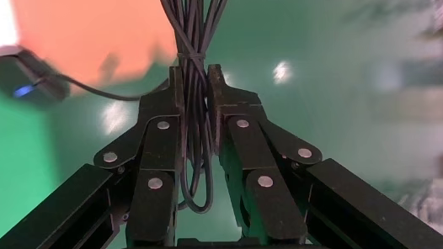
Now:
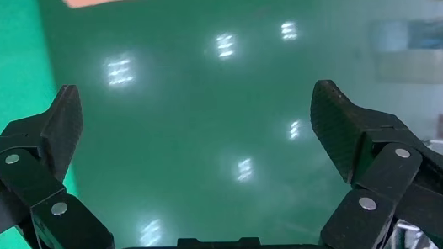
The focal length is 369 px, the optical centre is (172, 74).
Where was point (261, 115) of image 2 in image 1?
hidden
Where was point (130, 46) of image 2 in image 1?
hidden
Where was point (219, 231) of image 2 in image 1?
out of view
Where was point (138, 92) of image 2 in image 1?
hidden
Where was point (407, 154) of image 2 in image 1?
on the gripper
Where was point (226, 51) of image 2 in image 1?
hidden
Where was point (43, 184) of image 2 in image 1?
on the gripper
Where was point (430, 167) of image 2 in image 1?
on the gripper
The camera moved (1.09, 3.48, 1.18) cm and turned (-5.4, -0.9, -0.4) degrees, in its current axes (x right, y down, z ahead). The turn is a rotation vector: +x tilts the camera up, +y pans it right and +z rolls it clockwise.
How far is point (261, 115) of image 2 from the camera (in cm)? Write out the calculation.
Match in image 1: hidden, so can't triangulate
Estimated depth ≈ 86.5 cm
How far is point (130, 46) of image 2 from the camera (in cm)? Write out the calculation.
Match in image 1: hidden, so can't triangulate
Estimated depth ≈ 58.8 cm
